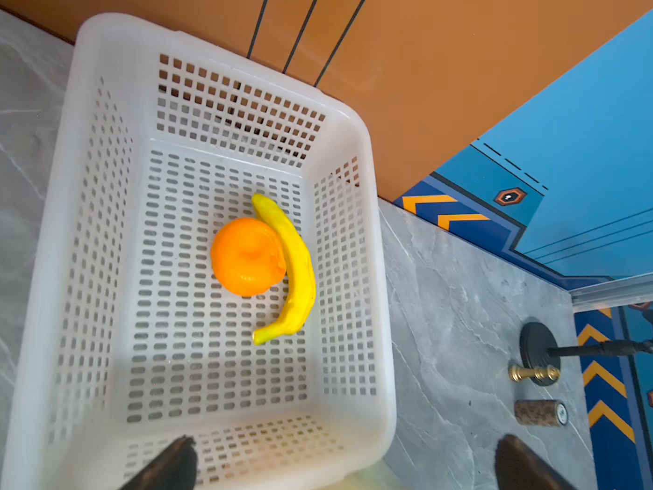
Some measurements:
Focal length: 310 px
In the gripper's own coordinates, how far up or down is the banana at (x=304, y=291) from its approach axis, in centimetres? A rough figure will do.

9 centimetres down

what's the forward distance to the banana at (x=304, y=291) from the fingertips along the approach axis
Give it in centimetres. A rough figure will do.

roughly 25 centimetres

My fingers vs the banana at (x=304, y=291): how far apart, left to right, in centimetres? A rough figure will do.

5 centimetres left

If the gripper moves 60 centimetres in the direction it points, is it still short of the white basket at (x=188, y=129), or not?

nope

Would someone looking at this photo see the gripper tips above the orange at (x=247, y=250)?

nope

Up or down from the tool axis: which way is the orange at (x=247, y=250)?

down

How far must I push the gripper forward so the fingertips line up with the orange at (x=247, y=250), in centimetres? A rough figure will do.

roughly 22 centimetres

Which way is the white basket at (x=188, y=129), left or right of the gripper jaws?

left

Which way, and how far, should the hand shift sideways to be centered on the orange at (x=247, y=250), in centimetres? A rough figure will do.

10 centimetres left

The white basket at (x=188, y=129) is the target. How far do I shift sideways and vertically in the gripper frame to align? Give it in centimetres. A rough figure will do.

17 centimetres left / 7 centimetres up

